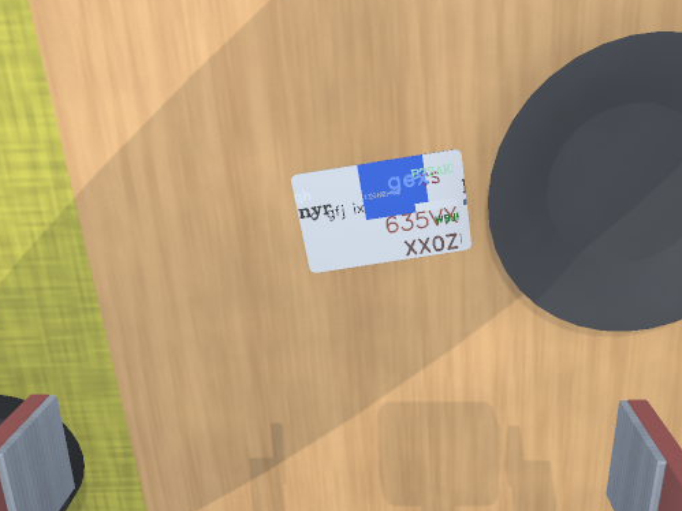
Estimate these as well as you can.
The extra depth of point 166,451 over point 366,70 is 86 mm.
The camera's distance to the plate at 643,181 comes out to 289 mm.
Along the camera's viewing axis, point 403,153 is 292 mm out.
Point 119,52 is at a depth of 280 mm.
The plate at 643,181 and the card at 383,211 sit about 131 mm from each other.
The distance from the camera to the card at 383,211 is 303 mm.
